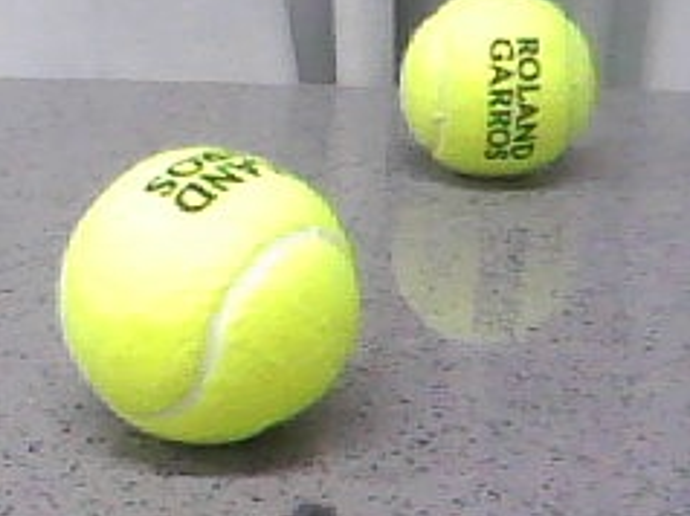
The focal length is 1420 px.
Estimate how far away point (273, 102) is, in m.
0.629
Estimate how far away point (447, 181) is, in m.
0.525
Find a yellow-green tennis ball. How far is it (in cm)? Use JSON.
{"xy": [497, 82], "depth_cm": 49.1}
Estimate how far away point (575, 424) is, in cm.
34.5
